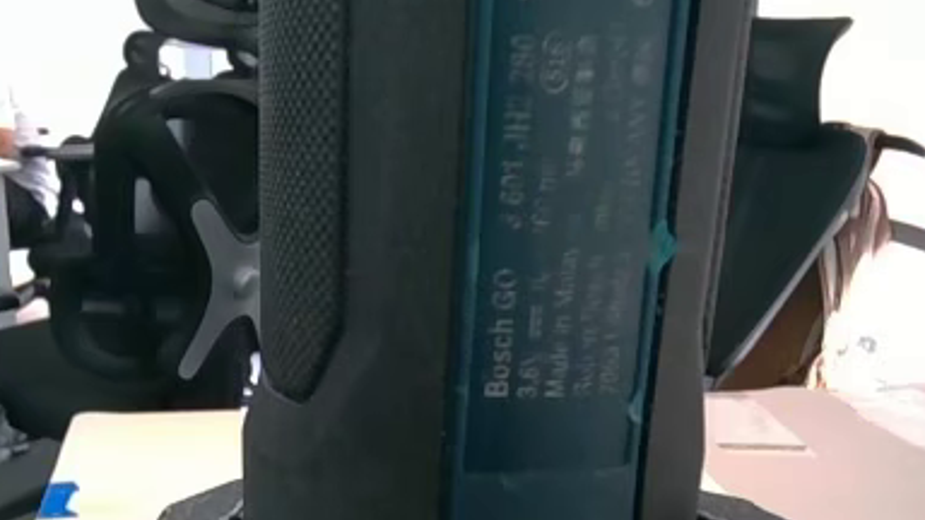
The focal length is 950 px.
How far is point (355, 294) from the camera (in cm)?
6.2
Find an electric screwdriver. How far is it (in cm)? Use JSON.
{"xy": [509, 15], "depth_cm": 5.7}
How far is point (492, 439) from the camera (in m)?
0.062
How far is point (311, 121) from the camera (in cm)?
6.1
